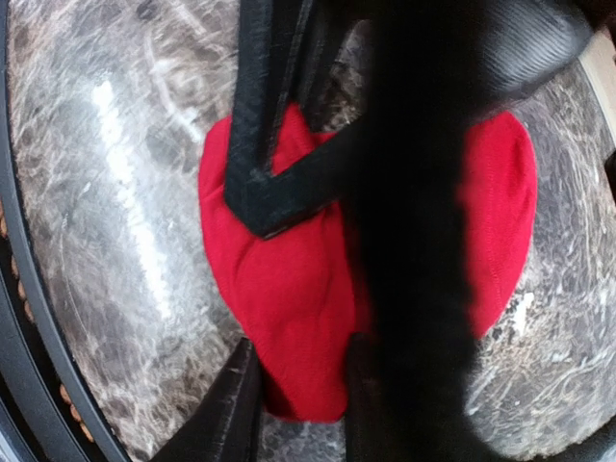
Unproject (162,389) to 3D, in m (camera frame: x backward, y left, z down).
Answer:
(-0.095, 0.046, 0.053)

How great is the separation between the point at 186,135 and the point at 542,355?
0.180m

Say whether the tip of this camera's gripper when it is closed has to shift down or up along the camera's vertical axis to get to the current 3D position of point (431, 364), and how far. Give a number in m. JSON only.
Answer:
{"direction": "down", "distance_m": 0.019}

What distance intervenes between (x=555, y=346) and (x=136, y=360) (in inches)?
7.30

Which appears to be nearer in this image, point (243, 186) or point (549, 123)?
point (243, 186)

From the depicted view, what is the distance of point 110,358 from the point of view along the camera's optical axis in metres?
0.093

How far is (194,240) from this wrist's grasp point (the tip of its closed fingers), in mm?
46

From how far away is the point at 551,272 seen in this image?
0.122m

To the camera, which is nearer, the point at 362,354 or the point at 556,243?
the point at 362,354

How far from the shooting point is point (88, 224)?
0.300 feet

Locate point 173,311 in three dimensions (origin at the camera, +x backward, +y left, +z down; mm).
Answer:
(-96, 39, 25)

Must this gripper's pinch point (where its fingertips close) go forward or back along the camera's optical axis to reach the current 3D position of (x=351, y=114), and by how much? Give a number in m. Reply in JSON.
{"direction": "forward", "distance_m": 0.024}

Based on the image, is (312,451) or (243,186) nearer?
(243,186)

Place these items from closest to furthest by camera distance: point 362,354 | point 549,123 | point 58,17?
point 362,354
point 58,17
point 549,123

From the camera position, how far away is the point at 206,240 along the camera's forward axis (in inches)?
3.42

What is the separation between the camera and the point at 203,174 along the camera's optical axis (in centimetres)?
8.7

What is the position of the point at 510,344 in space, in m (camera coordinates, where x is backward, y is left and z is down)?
(-0.118, -0.092, 0.049)

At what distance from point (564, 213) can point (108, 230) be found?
0.626ft

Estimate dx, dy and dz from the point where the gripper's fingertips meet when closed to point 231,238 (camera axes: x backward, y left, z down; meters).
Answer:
(-0.001, 0.018, -0.028)

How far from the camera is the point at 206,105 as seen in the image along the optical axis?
0.097 metres

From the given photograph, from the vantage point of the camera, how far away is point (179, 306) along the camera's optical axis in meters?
0.097

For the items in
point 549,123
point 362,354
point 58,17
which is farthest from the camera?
point 549,123

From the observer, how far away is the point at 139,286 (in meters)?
0.095

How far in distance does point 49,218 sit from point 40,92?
0.047m

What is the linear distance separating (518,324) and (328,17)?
0.138 meters

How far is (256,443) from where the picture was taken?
0.228ft
